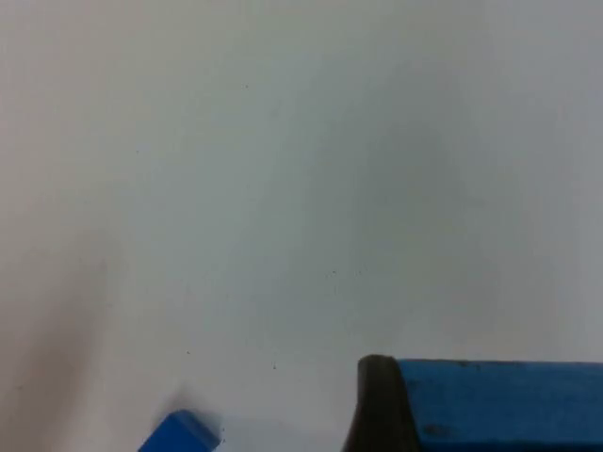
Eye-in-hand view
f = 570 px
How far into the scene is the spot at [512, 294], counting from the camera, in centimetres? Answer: 33.4 centimetres
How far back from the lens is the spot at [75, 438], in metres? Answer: 0.338 metres
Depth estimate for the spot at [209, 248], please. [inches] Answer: 14.0 inches
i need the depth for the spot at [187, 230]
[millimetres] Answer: 360 millimetres
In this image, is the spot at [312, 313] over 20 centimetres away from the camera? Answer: Yes
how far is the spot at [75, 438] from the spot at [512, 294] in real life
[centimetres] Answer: 26.7 centimetres
